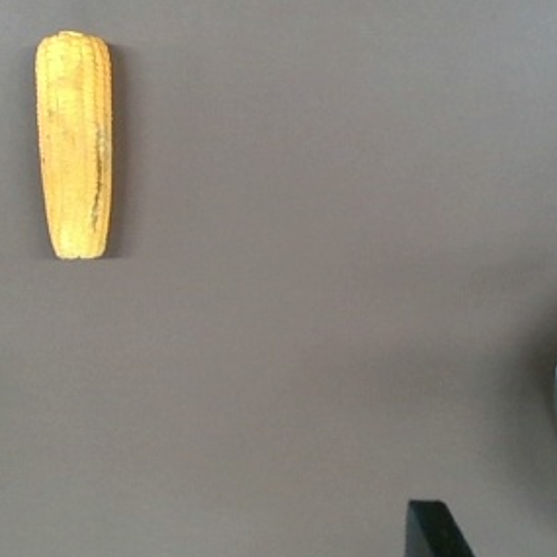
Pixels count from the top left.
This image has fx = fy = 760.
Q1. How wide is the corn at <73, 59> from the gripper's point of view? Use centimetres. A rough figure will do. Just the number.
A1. 5

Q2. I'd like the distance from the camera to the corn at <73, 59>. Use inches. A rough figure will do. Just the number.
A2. 19

